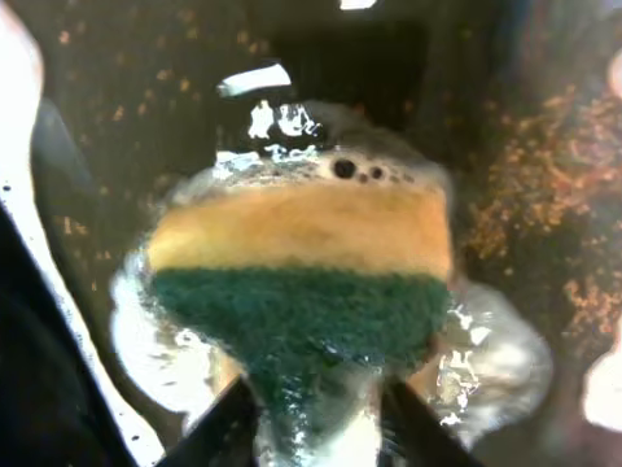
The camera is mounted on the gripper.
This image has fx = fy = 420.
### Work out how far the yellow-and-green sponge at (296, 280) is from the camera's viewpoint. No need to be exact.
7cm

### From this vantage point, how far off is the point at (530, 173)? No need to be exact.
8cm

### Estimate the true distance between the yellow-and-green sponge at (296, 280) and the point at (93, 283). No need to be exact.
5cm

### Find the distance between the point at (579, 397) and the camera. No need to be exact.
10cm

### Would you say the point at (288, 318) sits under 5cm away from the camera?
no

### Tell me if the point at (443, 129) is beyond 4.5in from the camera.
no

